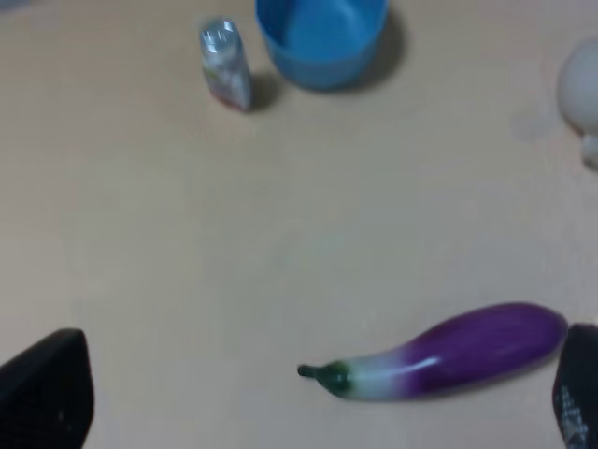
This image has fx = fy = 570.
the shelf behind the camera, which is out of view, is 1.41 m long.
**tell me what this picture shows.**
it's a view down onto a light surface with a purple eggplant near the bottom, a blue container and a small clear bottle-like item at the top, a whitish object at the right edge, and black gripper tips in the lower corners.

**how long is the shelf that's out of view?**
the shelf is 1.41 m long.

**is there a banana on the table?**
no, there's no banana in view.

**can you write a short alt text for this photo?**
a purple eggplant, a blue container and a few other small items on a pale surface, with dark gripper fingers at the bottom corners.

**From the camera, how far is the purple eggplant at column 458, row 352? Use centimeters. Answer in JSON.**
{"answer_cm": 41.1}

